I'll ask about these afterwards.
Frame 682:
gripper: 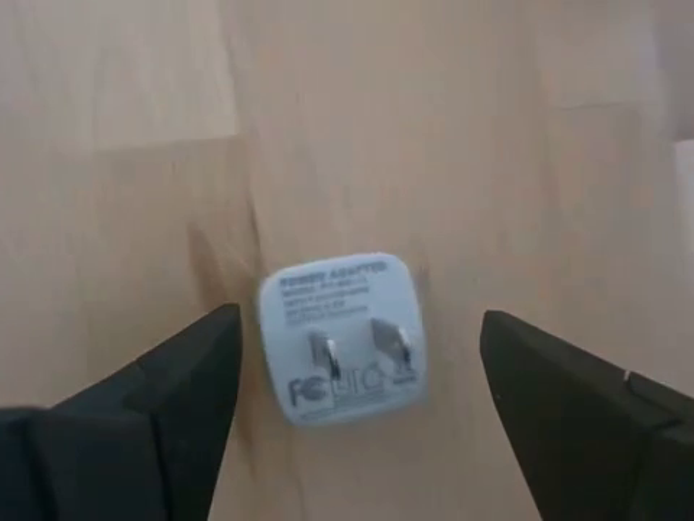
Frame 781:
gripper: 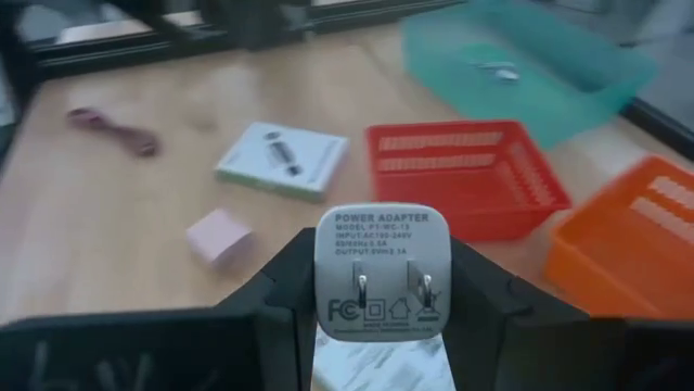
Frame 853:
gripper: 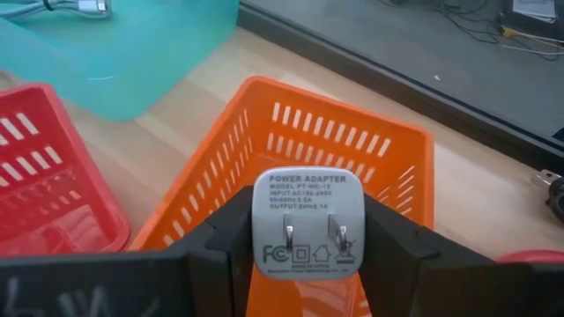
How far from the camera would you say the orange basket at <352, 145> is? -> Looks like 18.5 centimeters.
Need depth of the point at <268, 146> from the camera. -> About 20.2 centimeters from the camera.
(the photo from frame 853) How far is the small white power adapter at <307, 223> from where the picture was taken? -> Estimated at 8.1 centimeters.
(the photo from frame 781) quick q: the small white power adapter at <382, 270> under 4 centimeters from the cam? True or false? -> False.
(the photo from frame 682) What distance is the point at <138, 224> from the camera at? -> Its depth is about 11.7 centimeters.
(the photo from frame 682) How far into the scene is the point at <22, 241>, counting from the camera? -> About 11.0 centimeters from the camera.
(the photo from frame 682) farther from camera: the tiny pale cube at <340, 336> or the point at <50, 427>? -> Probably the tiny pale cube at <340, 336>.
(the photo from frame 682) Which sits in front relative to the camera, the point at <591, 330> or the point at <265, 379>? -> Closer: the point at <265, 379>
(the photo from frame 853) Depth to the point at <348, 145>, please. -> It's roughly 18.6 centimeters from the lens.
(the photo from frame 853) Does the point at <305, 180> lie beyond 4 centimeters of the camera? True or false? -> True.
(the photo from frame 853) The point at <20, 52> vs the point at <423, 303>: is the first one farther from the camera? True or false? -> True.
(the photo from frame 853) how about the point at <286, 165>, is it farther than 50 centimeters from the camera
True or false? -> False.
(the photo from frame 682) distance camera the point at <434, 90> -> It's about 13.7 centimeters away.
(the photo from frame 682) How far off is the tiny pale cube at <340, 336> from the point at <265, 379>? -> It's about 4.1 centimeters.
